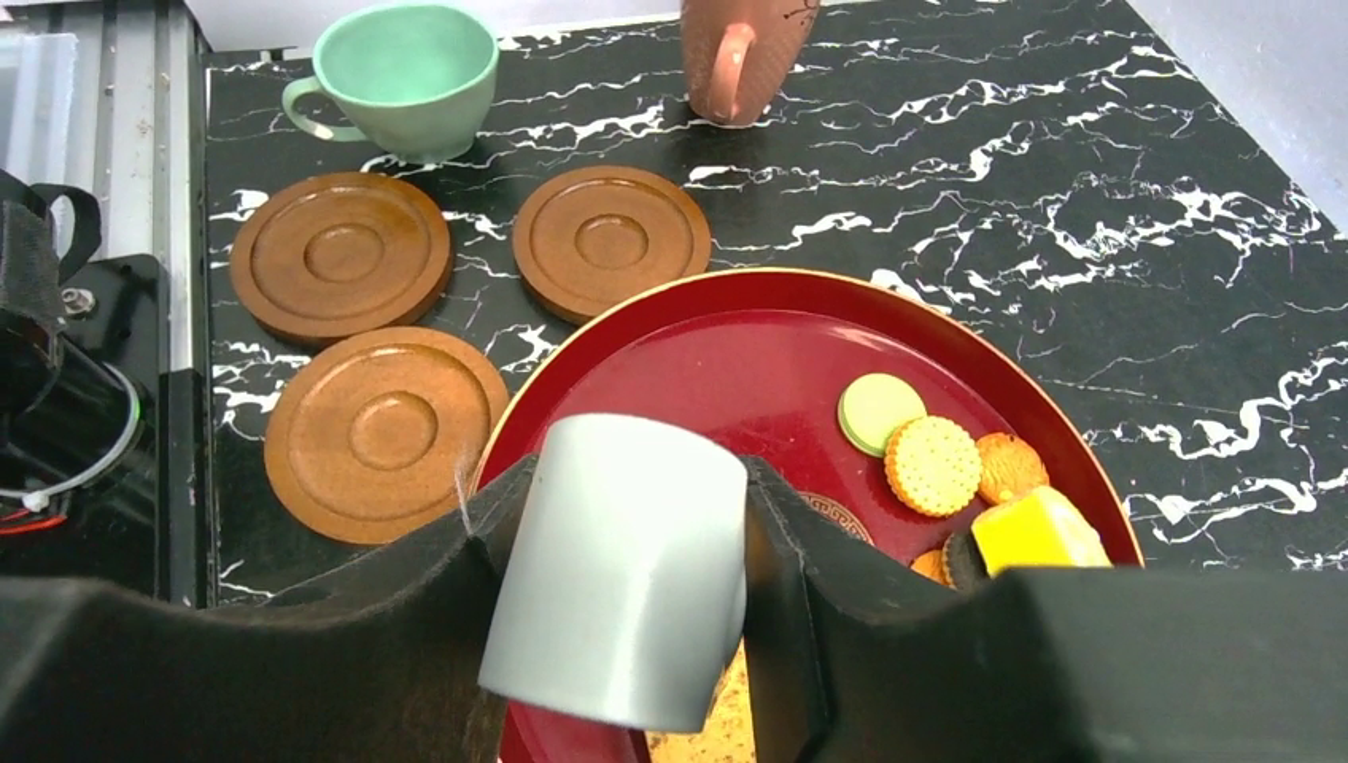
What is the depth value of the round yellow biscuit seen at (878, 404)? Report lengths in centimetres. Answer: About 34.8 cm.
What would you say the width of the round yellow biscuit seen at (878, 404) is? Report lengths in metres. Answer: It's about 0.031 m across.
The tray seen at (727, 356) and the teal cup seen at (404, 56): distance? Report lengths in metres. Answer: I'd say 0.257 m.
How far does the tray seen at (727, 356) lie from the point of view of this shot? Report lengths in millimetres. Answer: 361 mm from the camera.
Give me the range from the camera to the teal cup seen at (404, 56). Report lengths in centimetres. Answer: It's roughly 39.7 cm from the lens.
